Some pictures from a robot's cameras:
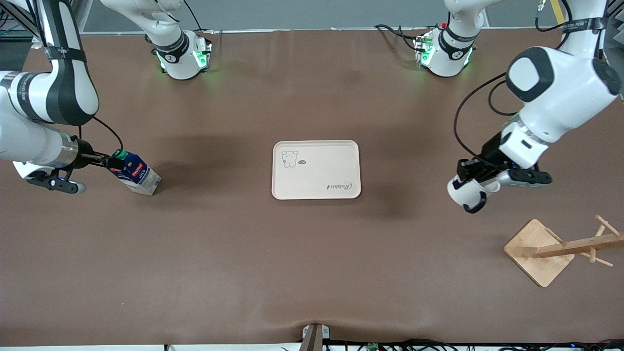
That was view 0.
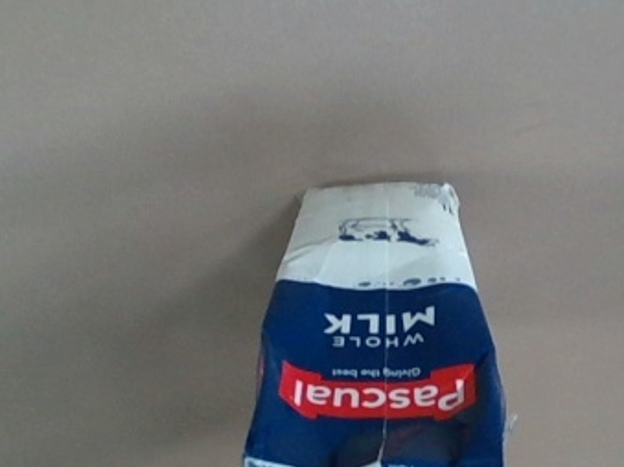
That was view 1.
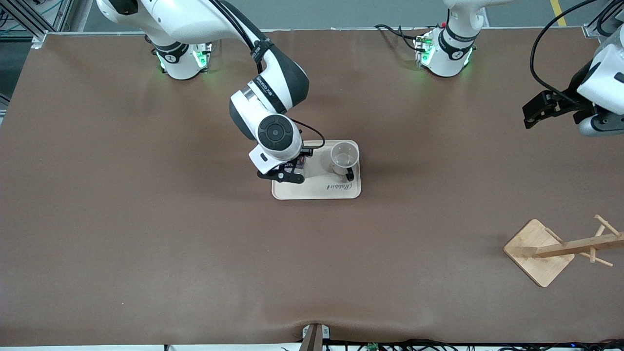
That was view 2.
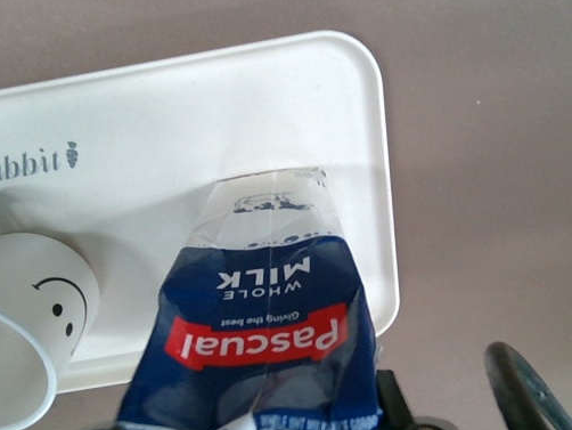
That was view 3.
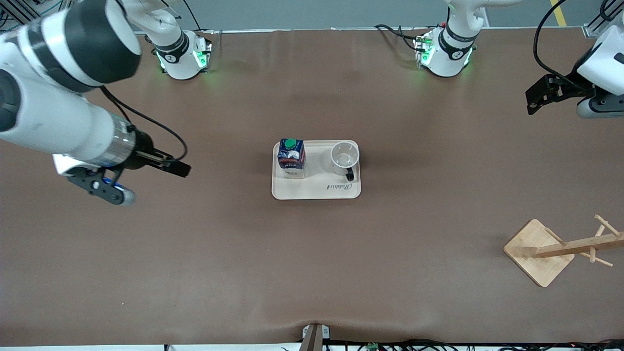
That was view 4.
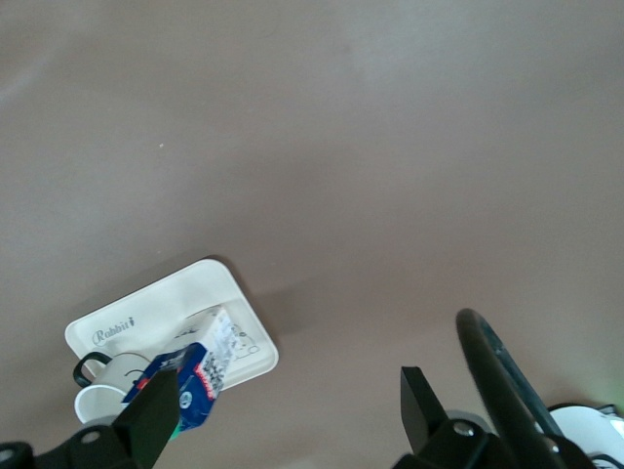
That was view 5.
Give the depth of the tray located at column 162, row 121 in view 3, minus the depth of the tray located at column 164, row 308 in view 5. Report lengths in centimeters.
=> -33.0
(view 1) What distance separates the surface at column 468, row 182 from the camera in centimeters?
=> 34.8
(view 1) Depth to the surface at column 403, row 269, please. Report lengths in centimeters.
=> 25.4
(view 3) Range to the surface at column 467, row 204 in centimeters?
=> 30.3
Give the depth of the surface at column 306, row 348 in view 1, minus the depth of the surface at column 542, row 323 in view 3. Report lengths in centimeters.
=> -13.2
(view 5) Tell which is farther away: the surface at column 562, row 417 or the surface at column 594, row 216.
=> surface at column 562, row 417
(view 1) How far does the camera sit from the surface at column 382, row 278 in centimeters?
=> 24.9
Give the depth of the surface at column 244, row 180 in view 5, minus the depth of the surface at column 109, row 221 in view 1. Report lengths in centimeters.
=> 17.6
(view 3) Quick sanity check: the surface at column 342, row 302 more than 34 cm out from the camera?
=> No
